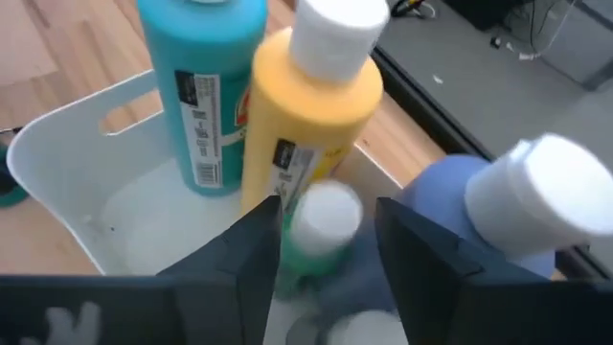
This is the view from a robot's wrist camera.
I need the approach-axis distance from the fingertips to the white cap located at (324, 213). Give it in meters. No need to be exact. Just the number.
0.01
